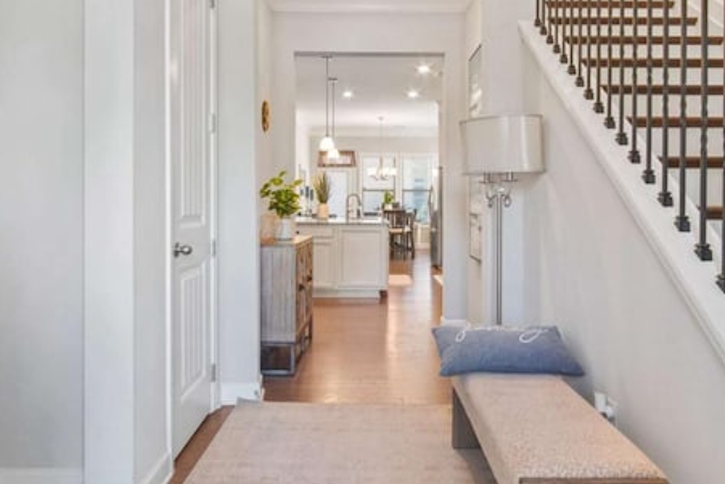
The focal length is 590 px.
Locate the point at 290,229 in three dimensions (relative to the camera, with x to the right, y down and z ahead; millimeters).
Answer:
(-499, -94, 4072)

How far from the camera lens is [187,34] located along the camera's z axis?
2.73 metres

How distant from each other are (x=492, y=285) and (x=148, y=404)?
191cm

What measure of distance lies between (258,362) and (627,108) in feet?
7.66

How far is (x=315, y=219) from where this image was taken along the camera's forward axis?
7194mm

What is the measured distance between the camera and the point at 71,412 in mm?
2323

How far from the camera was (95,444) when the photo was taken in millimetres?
2086

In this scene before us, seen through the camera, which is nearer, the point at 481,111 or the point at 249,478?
the point at 249,478

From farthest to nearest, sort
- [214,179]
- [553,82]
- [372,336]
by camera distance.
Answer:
[372,336], [214,179], [553,82]

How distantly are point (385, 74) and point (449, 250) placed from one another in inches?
151

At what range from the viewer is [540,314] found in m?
3.15

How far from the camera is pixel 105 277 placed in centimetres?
205

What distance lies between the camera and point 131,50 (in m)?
2.02

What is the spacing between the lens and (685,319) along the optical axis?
66.1 inches

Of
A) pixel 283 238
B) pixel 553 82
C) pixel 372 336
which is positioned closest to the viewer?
pixel 553 82

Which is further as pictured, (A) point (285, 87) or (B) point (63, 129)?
(A) point (285, 87)

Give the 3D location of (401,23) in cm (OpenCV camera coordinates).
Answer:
(36, -204, 536)

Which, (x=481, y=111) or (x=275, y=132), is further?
(x=275, y=132)

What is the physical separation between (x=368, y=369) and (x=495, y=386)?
1.99 metres

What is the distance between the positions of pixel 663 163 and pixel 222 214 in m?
2.27

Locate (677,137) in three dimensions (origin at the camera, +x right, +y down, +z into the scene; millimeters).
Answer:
(1322, -439, 2406)

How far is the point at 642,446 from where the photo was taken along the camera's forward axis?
6.45ft

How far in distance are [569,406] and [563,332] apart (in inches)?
33.9
